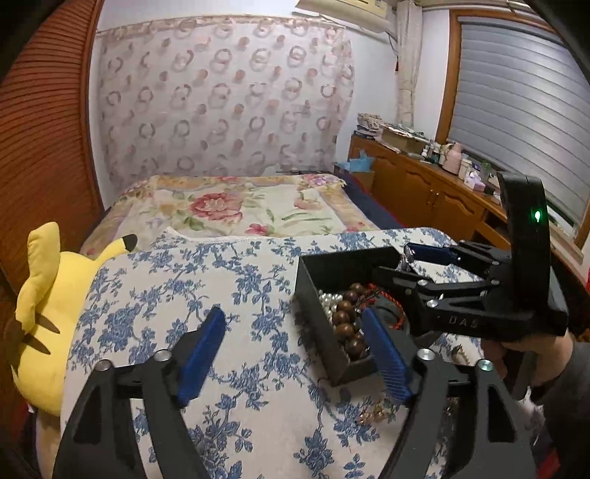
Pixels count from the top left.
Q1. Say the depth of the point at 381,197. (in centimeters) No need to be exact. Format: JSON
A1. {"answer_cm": 182}

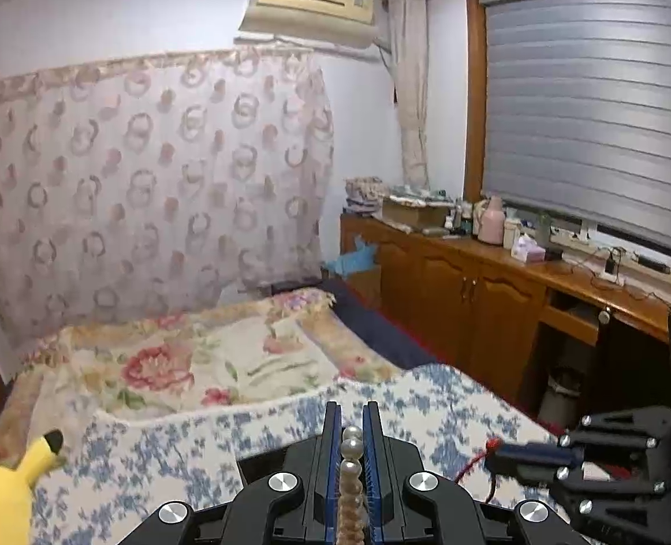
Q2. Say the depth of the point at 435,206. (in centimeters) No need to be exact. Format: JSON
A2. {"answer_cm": 187}

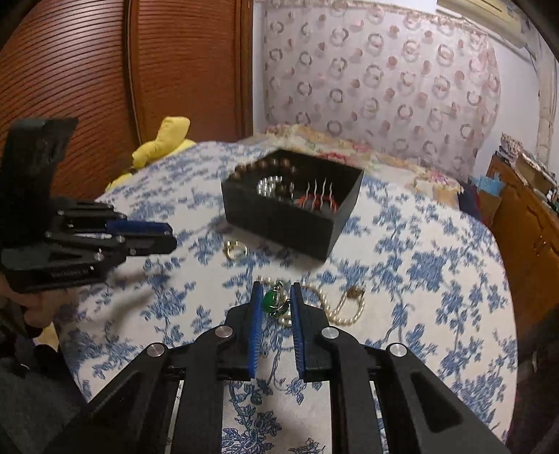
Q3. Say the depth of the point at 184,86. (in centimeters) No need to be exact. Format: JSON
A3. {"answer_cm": 84}

